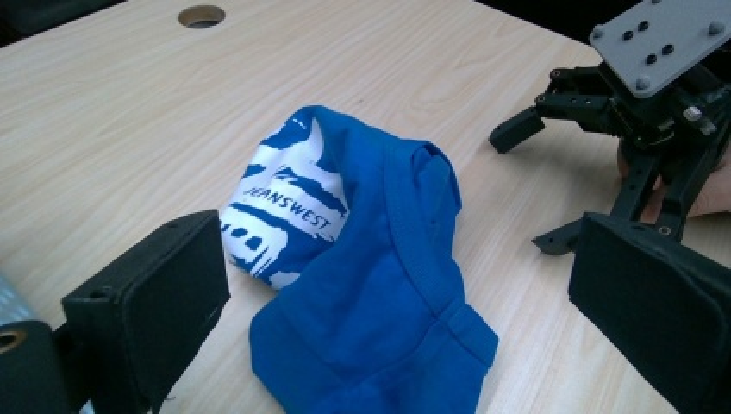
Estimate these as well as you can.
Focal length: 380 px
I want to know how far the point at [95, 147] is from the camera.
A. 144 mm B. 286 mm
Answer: B
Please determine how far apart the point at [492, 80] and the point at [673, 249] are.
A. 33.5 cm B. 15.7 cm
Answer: A
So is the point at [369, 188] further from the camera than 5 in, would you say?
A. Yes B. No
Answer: A
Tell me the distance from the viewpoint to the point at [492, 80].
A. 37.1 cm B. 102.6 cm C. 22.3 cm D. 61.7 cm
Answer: A
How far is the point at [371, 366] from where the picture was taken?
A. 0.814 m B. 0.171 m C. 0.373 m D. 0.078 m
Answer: B
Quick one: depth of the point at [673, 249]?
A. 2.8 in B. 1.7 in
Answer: A
